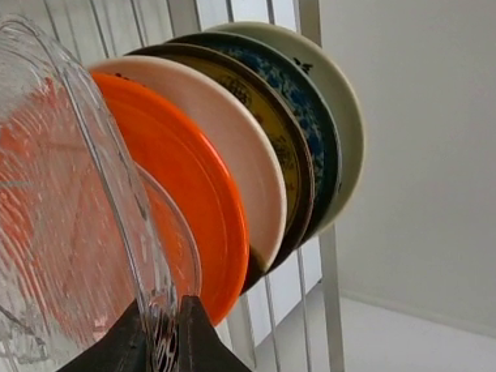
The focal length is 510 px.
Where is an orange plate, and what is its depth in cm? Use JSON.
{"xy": [166, 142], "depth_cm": 23.0}
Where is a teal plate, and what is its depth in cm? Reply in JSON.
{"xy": [285, 77], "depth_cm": 27.6}
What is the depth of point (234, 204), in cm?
22.7
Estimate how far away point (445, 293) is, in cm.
58.1
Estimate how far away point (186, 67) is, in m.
0.242
